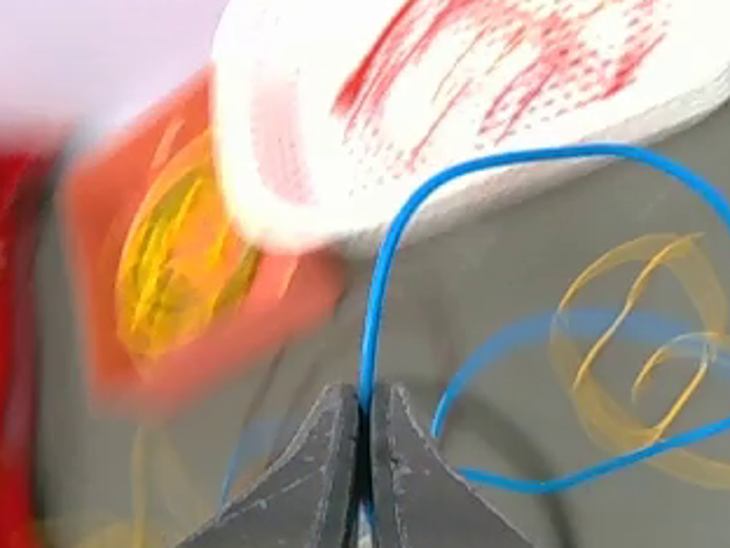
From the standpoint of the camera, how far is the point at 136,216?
2.441ft

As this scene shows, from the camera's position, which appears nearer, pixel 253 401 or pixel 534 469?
pixel 534 469

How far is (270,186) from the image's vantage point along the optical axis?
0.610m

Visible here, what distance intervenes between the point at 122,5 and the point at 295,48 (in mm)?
139

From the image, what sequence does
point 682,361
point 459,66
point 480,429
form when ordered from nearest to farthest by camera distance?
1. point 682,361
2. point 480,429
3. point 459,66

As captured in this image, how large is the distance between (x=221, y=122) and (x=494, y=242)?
0.202 metres

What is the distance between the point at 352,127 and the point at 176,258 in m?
0.168

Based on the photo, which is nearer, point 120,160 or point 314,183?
point 314,183

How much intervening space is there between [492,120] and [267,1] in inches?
7.52

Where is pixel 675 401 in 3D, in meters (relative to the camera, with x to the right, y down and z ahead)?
(0.170, 0.070, 0.497)

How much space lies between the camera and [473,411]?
55.8cm

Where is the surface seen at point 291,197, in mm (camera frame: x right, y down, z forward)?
(-49, -51, 622)

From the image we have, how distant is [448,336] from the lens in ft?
1.916

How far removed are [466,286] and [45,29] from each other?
0.390m

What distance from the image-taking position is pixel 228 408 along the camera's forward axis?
65.7 centimetres

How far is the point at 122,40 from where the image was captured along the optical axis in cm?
73.8

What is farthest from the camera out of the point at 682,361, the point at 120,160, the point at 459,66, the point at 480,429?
the point at 120,160

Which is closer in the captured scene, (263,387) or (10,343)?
(263,387)

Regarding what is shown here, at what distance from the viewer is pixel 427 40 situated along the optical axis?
2.174 ft

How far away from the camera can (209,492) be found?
0.641 meters

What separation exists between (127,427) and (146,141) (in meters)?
0.222

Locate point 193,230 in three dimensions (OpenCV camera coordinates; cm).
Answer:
(-13.2, -3.3, 70.9)

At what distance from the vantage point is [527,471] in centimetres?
52.9
